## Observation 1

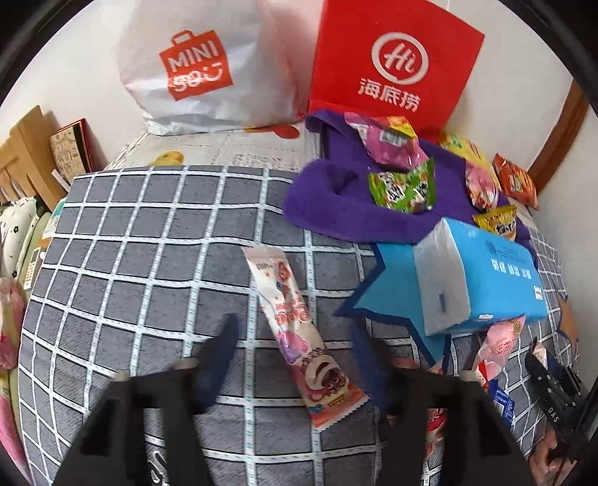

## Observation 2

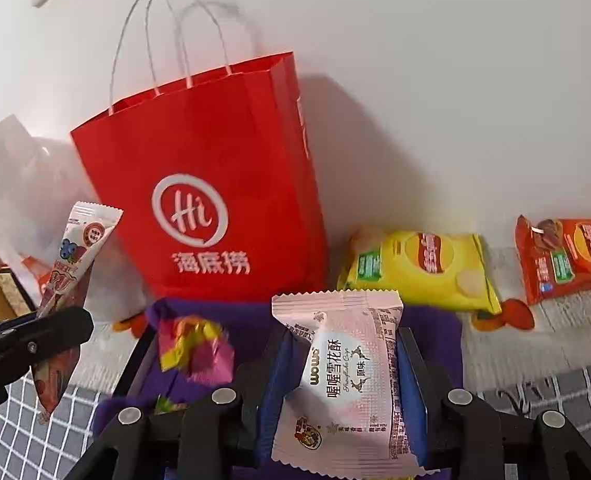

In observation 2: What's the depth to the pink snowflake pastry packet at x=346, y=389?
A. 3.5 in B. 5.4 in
A
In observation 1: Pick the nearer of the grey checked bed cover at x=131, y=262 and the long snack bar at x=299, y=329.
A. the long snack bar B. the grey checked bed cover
A
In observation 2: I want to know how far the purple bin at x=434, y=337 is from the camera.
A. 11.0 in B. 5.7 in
A
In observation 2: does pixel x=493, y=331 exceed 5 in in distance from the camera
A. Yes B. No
A
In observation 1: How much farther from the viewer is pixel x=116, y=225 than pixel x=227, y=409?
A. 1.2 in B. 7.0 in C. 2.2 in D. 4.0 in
C
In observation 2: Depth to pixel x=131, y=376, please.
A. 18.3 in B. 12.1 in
B
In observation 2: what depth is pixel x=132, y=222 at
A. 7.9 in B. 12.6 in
B
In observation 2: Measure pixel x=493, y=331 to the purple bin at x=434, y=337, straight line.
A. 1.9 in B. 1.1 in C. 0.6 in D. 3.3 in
D
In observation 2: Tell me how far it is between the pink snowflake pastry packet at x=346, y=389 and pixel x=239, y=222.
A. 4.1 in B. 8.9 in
B
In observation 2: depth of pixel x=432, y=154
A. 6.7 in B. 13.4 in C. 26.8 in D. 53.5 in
B
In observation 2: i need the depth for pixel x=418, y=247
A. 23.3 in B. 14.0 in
B
